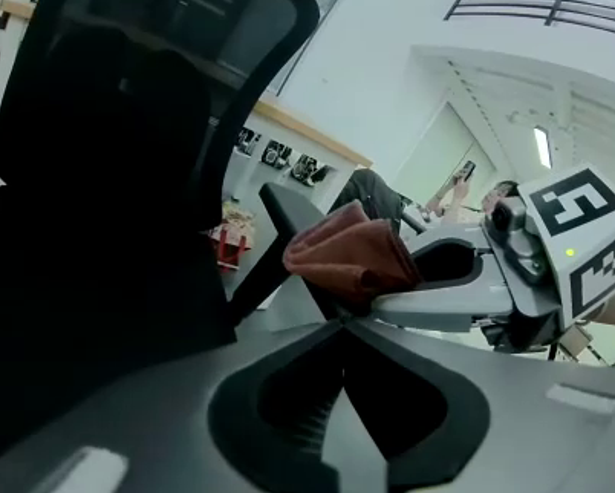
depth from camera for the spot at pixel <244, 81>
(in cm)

36.0 cm

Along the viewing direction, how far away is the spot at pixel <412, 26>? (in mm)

1960 mm

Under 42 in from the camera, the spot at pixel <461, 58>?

no

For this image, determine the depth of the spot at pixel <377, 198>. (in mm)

1154 mm

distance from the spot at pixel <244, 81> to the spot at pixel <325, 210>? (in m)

0.458 m

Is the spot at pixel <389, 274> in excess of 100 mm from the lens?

yes

